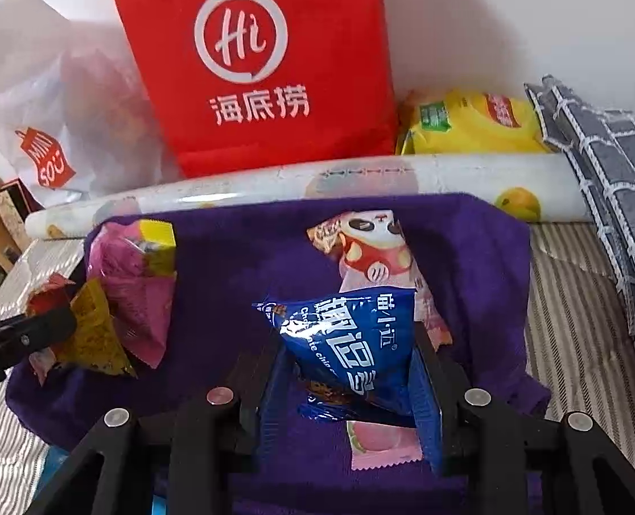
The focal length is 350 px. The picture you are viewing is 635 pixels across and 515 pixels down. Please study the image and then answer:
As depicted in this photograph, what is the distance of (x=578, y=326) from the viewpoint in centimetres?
17.3

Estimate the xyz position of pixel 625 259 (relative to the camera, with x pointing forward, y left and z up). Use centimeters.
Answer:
(15.9, -19.4, -0.4)

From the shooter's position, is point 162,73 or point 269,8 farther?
point 162,73

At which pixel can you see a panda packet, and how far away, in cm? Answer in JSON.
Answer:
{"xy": [376, 247], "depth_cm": 17.8}

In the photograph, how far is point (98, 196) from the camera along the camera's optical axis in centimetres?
34.1

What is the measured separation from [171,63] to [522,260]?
12.61 inches

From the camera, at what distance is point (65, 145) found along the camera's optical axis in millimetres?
293

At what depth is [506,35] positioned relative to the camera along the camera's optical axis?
267 mm

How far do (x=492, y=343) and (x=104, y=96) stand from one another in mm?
406

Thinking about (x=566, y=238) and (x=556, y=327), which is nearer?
(x=556, y=327)

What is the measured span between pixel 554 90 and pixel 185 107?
0.324 metres

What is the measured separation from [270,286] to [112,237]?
12.1 centimetres

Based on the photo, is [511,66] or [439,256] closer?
[439,256]

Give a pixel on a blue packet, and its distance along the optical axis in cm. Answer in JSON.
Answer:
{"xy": [348, 344], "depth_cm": 9.7}

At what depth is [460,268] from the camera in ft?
0.679

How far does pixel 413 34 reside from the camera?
0.966 ft

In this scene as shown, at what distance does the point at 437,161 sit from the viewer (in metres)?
0.247

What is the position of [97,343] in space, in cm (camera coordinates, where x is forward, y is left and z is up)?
(19.5, 14.8, -5.8)

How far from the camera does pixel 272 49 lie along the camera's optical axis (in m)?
0.234
